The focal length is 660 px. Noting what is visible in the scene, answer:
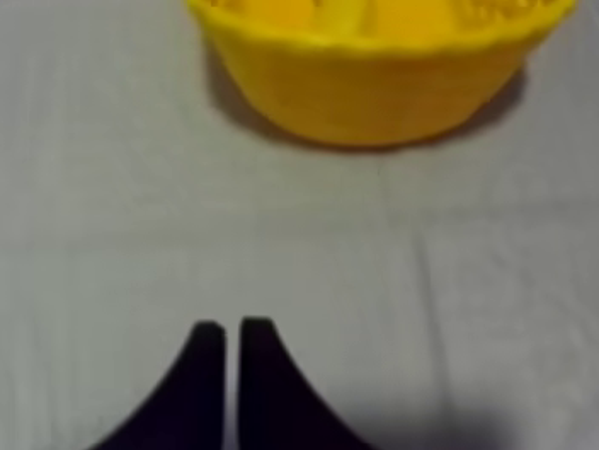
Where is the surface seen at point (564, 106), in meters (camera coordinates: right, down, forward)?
(0.157, -0.069, 0.365)

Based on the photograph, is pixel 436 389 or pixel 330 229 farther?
pixel 330 229

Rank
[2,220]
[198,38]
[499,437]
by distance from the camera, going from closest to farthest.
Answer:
1. [499,437]
2. [2,220]
3. [198,38]

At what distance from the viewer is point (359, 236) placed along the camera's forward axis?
1.066 ft

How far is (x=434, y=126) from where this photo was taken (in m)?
0.324

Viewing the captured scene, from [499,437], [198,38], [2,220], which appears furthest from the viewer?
[198,38]

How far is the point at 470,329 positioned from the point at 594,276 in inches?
3.07

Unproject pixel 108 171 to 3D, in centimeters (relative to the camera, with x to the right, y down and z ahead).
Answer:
(-9.8, -2.8, 33.0)

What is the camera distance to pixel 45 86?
349mm

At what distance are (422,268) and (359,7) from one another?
0.148 meters

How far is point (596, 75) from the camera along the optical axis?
0.376m

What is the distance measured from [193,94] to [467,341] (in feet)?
0.630

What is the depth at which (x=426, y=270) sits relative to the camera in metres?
0.320

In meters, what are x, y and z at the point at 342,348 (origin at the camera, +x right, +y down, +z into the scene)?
(0.020, 0.057, 0.302)

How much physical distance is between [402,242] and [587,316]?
105 mm

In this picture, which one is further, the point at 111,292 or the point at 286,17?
the point at 286,17

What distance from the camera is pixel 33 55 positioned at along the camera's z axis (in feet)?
1.171

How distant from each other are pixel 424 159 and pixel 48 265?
20.0 cm

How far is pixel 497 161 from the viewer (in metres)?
0.347

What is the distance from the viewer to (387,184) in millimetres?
337

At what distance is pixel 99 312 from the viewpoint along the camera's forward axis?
0.988ft

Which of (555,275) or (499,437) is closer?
(499,437)

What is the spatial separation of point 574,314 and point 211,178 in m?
0.198
